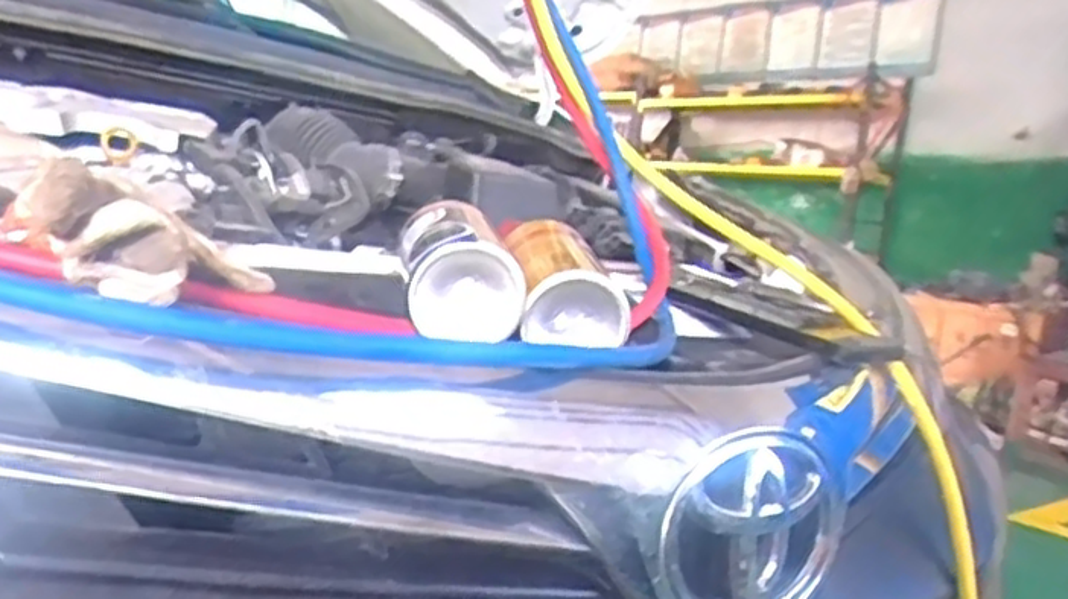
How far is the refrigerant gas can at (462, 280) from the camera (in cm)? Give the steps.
Edges: (462, 201), (462, 341)
True size ≈ 7.4 cm
Apparent size = 341 - 201 = 140 px
Focal length ≈ 940 px
Depth = focal length · true size / apparent size = 940 · 7.4 / 140 = 49.7 cm
